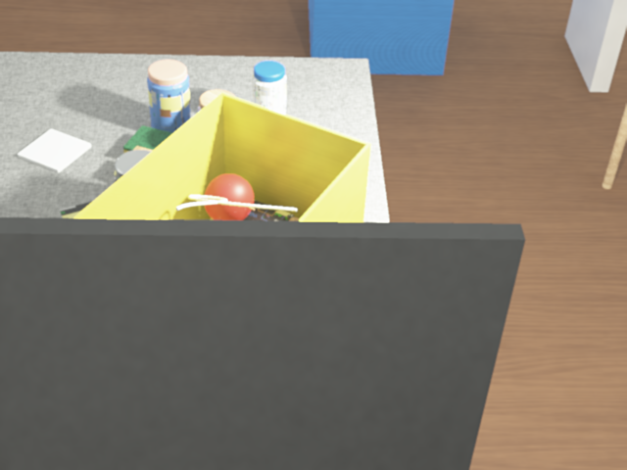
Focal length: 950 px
* **camera range to the jar located at (168, 95):** 1.70 meters
* **camera range to the tile located at (54, 150):** 1.71 meters
* **camera range to the spot at (207, 197):** 1.44 meters
* **camera range to the spot at (581, 410):** 2.26 meters
* **camera range to the spot at (173, 99):** 1.71 meters
* **camera range to the spot at (318, 144):** 1.44 meters
* **viewer distance to the spot at (562, 430):** 2.21 meters
